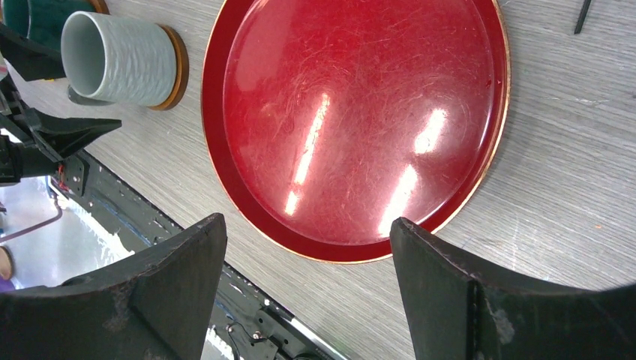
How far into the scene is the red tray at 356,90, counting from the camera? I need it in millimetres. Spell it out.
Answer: Two hundred ninety-nine millimetres
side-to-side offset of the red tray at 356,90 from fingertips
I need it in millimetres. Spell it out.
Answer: Right forty-three millimetres
